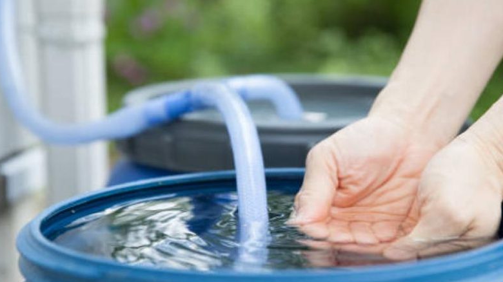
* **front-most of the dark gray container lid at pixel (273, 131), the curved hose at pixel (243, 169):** curved hose
